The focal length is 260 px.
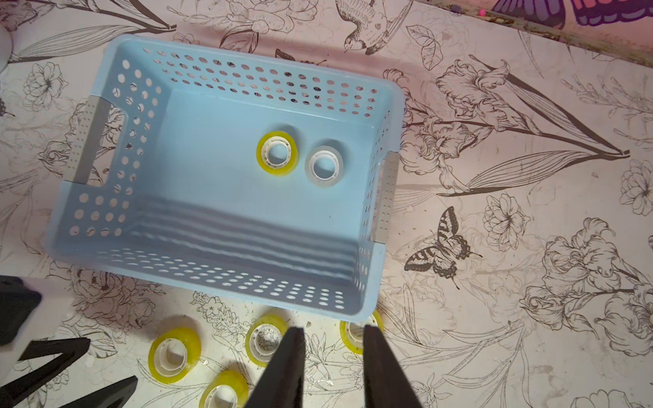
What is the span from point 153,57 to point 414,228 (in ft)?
1.126

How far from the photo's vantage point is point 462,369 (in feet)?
0.965

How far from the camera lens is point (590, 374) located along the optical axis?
290mm

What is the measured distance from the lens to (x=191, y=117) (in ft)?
1.098

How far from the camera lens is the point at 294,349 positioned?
0.083 meters

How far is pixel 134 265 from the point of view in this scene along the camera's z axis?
24.8cm

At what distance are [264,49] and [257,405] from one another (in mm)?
375

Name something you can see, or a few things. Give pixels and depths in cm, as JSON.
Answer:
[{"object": "yellow roll", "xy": [277, 153], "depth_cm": 32.5}, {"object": "colourless roll", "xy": [324, 165], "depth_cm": 32.2}]

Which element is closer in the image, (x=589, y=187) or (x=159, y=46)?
(x=159, y=46)

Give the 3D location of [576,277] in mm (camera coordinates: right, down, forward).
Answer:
(296, 81, 302)

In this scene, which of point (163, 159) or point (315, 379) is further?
point (163, 159)

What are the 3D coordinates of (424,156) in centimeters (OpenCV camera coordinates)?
(12.4, -5.7, 32.4)

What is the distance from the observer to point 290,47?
1.131 feet

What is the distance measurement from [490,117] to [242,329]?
38.9 cm

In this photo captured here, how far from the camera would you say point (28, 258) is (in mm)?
321

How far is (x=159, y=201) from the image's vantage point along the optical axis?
12.74 inches

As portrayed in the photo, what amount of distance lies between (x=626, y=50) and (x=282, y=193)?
1.651 ft
